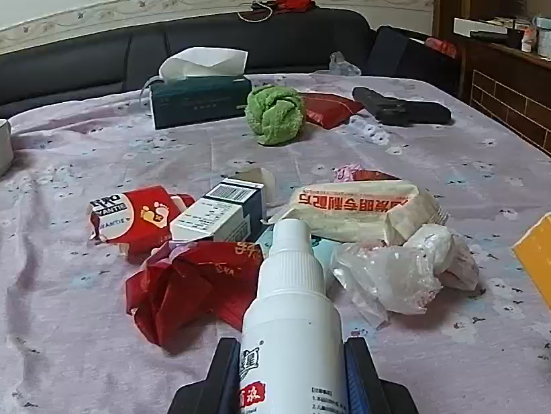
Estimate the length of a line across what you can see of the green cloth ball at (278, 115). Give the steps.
Physical span ≈ 7.5 cm
Endpoints: (244, 115), (306, 115)
Span in the image = 306 - 244 = 62 px
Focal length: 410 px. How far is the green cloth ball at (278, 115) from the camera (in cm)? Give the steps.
Depth = focal length × physical span / span in the image = 410 × 7.5 / 62 = 49.6 cm
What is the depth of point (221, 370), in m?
0.099
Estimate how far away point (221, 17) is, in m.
1.458
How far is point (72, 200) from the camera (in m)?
0.363
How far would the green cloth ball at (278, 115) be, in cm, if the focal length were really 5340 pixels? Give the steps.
Depth = focal length × physical span / span in the image = 5340 × 7.5 / 62 = 646.0 cm
